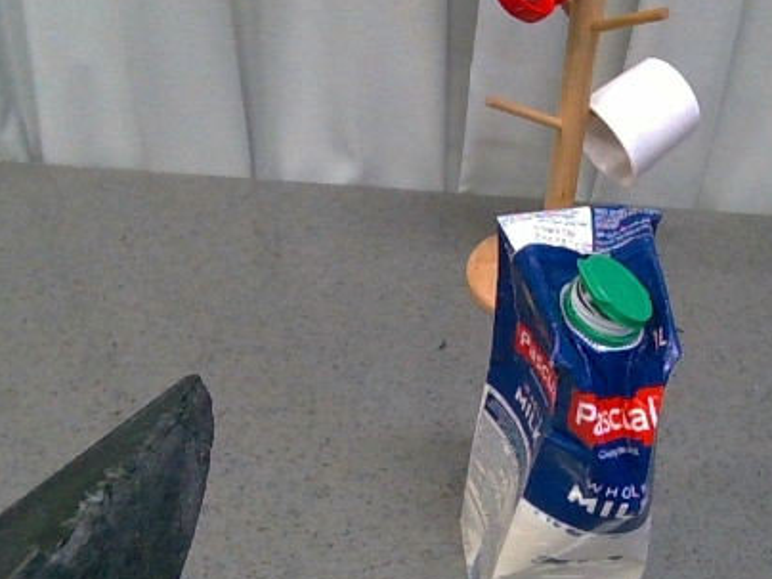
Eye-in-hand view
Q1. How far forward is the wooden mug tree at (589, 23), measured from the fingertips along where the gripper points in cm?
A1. 40.7

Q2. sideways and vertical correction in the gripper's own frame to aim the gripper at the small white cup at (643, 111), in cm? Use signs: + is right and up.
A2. (+11.8, -10.0)

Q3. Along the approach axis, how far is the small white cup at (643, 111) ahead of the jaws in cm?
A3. 41.9

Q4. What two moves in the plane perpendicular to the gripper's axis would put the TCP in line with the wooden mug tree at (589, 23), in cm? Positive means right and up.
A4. (+7.5, -3.9)

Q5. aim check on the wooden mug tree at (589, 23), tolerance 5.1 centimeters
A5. No.

